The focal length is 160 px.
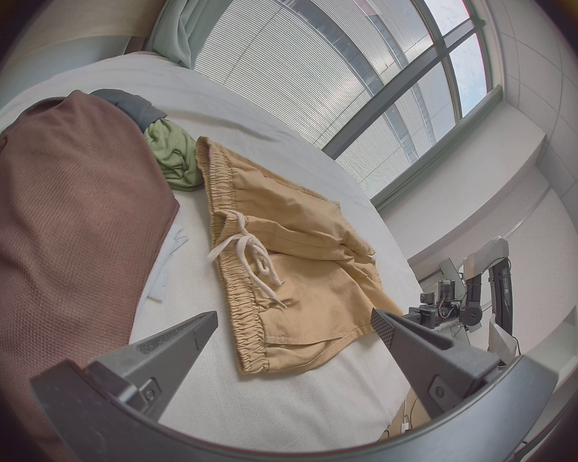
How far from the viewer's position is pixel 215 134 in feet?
1.092

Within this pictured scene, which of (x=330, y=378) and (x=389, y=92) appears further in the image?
(x=389, y=92)

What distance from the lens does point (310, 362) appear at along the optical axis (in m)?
0.162

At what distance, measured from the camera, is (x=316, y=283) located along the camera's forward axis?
10.35 inches

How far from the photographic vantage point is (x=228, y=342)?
0.135 m

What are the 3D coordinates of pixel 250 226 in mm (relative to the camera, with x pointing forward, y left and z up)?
(196, 46, 5)

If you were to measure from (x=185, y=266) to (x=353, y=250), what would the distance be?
0.312 meters

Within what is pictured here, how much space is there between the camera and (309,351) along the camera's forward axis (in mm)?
167

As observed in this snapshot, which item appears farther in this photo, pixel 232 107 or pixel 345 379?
pixel 232 107

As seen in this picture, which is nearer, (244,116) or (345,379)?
(345,379)

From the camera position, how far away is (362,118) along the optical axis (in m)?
1.166

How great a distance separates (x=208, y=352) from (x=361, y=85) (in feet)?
5.448

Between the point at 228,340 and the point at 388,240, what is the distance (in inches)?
38.19

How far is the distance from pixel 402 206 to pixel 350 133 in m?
1.177

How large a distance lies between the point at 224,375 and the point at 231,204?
0.183 meters

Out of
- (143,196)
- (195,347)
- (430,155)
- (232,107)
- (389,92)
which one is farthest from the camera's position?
(430,155)

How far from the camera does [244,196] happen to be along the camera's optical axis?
0.664 feet

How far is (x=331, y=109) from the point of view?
43.91 inches

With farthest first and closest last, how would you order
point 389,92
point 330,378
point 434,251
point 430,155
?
1. point 434,251
2. point 430,155
3. point 389,92
4. point 330,378

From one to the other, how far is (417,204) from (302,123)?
5.309 ft

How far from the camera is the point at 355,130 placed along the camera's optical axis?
1.221 meters

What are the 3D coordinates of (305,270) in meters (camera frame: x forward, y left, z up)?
(0.264, -0.027, -0.064)

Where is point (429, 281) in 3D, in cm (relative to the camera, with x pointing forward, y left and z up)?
(175.5, -191.7, -69.5)
